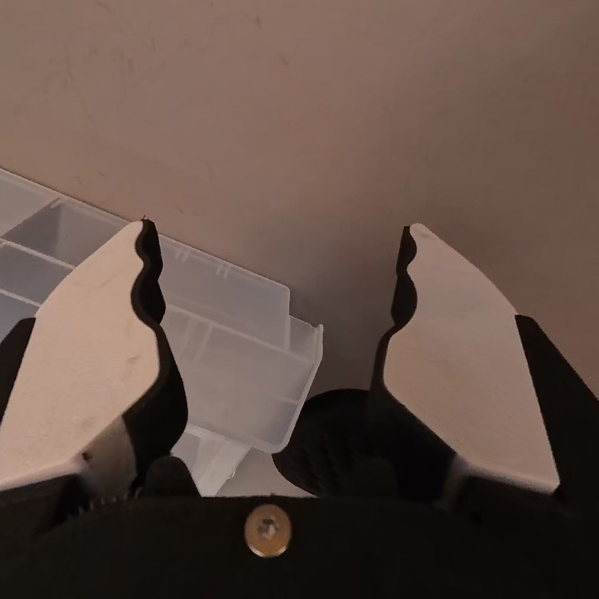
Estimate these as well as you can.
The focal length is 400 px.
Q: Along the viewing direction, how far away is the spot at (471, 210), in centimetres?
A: 18.8cm
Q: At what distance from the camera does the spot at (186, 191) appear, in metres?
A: 0.195m
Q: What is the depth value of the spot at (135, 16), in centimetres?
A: 14.4cm
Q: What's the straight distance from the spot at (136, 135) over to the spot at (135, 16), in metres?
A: 0.050m
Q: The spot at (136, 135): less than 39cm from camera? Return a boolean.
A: true
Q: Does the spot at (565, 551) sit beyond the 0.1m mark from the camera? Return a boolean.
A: false
